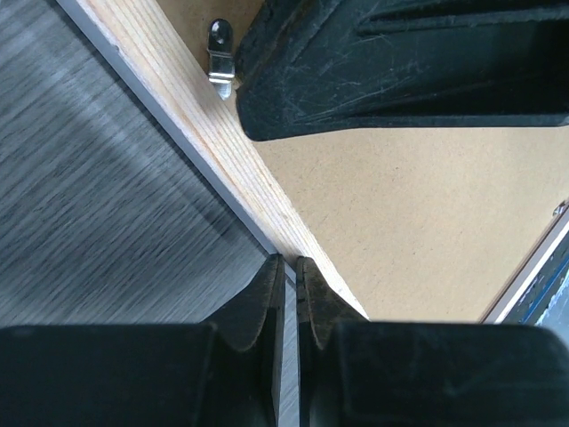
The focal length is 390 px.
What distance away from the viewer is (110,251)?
123 mm

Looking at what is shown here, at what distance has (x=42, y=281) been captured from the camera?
114 mm

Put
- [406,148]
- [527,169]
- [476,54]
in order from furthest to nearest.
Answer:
[527,169], [406,148], [476,54]

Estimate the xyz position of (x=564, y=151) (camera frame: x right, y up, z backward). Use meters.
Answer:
(0.231, 0.051, -0.309)

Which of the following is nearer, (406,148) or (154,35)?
(154,35)

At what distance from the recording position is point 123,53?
0.302 feet

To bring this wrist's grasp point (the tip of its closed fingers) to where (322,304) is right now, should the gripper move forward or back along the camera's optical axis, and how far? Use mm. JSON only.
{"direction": "back", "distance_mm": 57}

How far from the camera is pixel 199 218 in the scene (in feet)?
0.453

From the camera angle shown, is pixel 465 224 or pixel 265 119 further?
pixel 465 224

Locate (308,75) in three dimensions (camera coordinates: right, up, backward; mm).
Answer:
(5, 30, -84)

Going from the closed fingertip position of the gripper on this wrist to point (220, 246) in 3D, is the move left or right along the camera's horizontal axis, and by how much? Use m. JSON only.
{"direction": "left", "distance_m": 0.026}

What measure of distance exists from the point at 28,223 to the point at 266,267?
2.74 inches

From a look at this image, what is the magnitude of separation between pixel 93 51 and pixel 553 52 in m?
0.111

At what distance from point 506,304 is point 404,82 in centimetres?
31.9

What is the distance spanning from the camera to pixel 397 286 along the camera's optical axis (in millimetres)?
223

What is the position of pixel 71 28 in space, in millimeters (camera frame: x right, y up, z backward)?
(-53, 46, -96)

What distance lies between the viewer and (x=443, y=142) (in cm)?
20.0

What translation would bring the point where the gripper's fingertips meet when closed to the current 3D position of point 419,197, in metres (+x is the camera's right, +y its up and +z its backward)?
(0.071, 0.027, -0.055)

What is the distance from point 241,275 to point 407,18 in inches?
4.47

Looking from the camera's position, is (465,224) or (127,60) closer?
(127,60)

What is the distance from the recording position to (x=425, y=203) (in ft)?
0.687

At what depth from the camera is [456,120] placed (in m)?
0.090

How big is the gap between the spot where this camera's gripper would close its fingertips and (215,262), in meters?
0.028

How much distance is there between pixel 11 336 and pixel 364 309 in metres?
0.195

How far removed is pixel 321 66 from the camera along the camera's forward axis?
0.083 meters

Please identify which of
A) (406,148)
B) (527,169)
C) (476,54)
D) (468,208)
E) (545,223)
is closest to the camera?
(476,54)

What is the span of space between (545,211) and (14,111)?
14.99 inches
